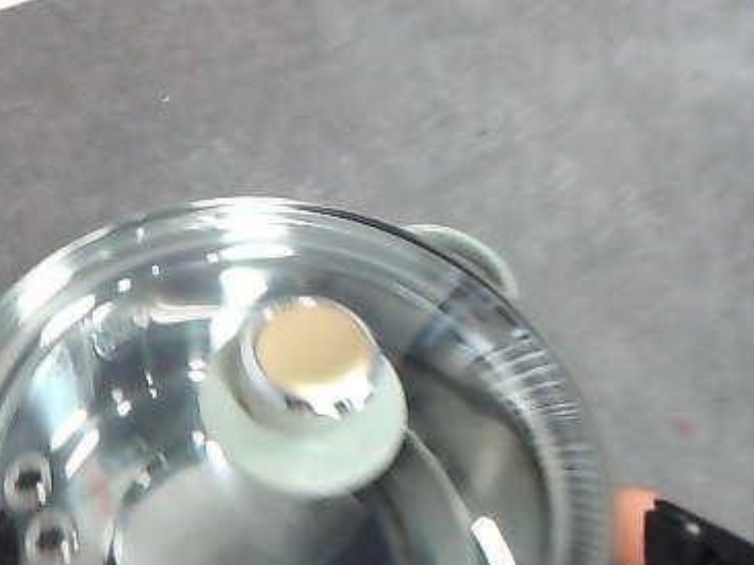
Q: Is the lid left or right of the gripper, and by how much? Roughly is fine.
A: 13 mm left
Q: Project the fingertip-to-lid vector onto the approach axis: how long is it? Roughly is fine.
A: 146 mm
